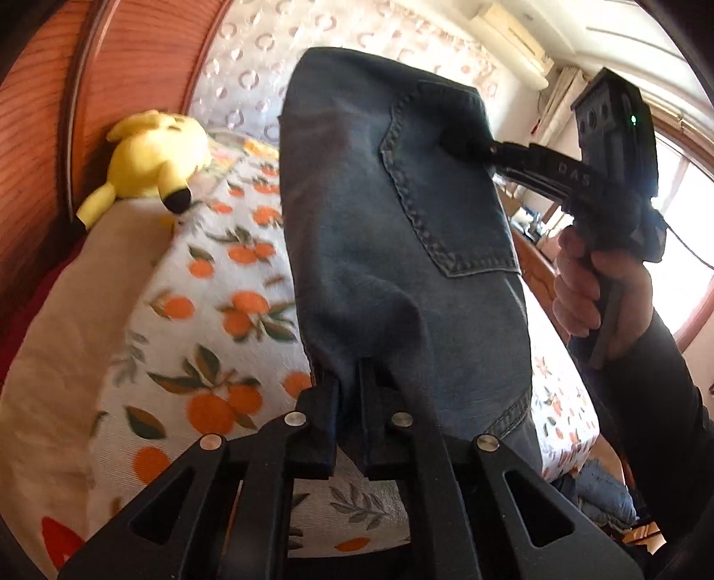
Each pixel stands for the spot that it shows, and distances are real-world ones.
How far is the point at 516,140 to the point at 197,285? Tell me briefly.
Roughly 270.3 centimetres in a straight line.
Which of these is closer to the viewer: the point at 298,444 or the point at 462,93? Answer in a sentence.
The closer one is the point at 298,444.
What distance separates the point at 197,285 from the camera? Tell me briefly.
Close to 16.7 centimetres.
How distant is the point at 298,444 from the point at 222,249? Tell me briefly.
About 17.5 centimetres.
